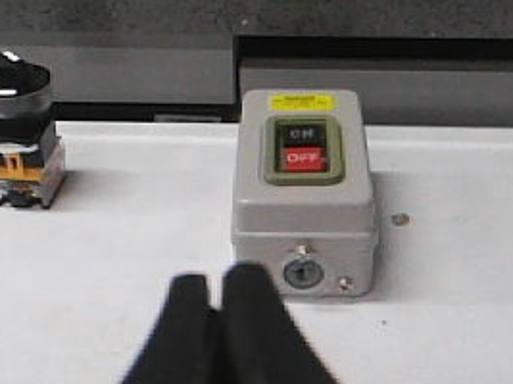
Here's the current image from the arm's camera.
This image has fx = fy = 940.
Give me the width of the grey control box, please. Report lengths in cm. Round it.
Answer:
About 5 cm
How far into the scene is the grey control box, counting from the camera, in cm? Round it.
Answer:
About 38 cm
